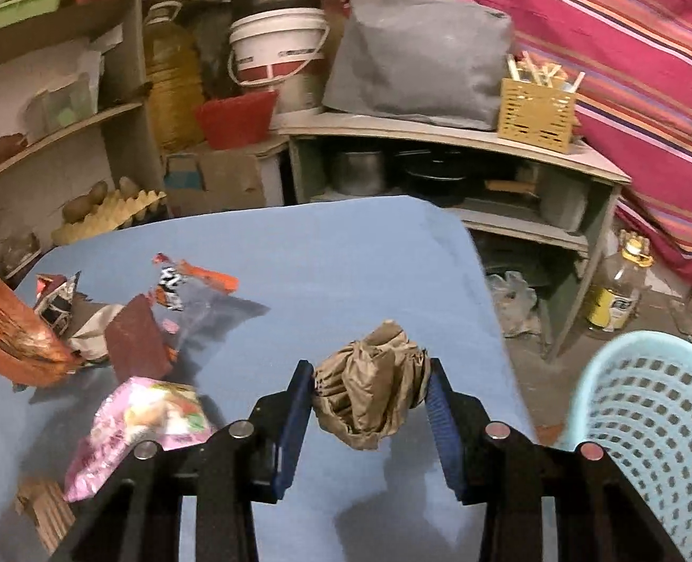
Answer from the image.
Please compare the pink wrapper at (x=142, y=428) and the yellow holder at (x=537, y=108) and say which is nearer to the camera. pink wrapper
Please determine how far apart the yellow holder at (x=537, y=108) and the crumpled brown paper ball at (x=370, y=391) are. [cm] 64.9
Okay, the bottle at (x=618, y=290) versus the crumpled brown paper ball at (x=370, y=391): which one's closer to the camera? crumpled brown paper ball
